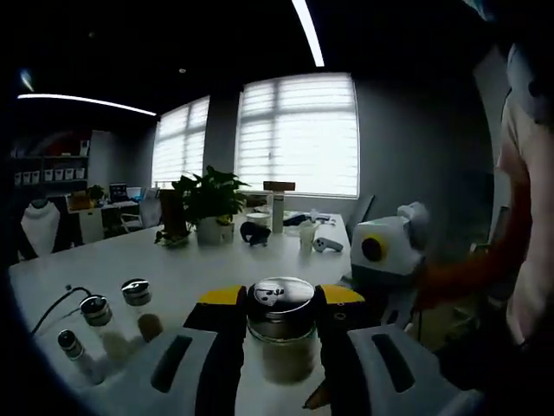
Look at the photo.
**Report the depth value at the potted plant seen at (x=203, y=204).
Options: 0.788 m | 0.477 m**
0.788 m

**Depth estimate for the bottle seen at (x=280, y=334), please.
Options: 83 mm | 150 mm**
83 mm

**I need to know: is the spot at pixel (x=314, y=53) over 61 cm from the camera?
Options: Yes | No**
Yes

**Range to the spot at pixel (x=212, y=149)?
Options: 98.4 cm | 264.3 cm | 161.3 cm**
264.3 cm

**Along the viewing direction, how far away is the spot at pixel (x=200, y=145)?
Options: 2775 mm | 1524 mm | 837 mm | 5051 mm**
2775 mm

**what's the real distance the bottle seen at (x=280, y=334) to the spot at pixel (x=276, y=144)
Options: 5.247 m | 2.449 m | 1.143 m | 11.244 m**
2.449 m

